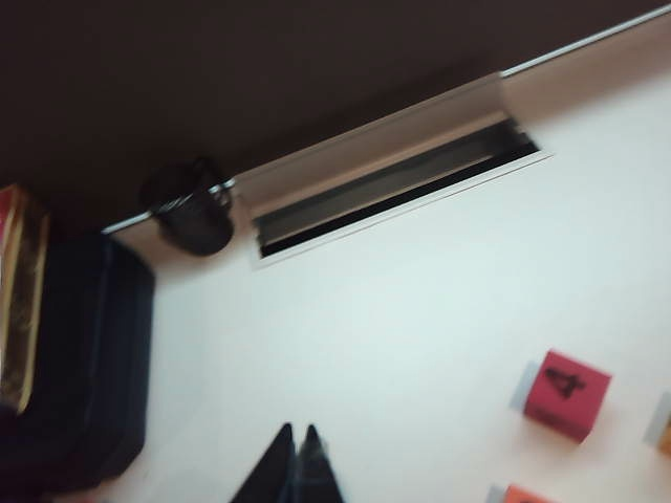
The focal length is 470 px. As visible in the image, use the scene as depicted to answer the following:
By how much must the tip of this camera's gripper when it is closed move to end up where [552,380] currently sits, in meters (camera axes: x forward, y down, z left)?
(0.296, 0.067, -0.179)

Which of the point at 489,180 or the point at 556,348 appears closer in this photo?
the point at 556,348

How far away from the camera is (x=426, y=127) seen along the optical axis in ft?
2.061

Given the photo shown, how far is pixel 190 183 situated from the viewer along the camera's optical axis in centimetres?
55.9

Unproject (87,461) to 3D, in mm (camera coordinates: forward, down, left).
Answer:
(440, 193, 237)

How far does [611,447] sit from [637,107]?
413 mm

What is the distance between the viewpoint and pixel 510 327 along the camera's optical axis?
475mm

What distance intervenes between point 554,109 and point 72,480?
2.242 feet

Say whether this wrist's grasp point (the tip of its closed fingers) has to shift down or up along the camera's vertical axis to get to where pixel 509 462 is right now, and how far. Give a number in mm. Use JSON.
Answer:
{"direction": "down", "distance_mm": 142}

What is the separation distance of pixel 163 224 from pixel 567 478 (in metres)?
0.490

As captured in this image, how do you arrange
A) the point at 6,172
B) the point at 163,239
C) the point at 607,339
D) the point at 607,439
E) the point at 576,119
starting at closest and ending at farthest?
1. the point at 607,439
2. the point at 607,339
3. the point at 6,172
4. the point at 576,119
5. the point at 163,239

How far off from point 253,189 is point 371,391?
1.011ft

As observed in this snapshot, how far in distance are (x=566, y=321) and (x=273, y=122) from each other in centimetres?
40.4

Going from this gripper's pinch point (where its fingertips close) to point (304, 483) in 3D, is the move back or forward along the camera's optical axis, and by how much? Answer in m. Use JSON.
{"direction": "back", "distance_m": 0.017}

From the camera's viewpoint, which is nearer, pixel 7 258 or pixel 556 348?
pixel 556 348

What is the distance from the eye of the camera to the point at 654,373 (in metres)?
0.422

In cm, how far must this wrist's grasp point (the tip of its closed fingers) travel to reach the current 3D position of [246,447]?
41.7

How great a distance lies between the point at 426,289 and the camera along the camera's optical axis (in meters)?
0.519

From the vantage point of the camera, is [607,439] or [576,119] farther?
[576,119]

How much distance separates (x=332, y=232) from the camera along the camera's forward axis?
23.38 inches

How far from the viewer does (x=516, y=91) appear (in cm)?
65.1

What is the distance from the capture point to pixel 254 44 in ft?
1.660

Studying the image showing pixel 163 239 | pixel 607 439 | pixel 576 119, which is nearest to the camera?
pixel 607 439

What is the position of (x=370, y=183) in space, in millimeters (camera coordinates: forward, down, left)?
(623, -91, -34)

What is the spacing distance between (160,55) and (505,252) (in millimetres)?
415

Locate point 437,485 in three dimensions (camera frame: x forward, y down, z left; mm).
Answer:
(414, 202, -81)

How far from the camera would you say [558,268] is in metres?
0.497
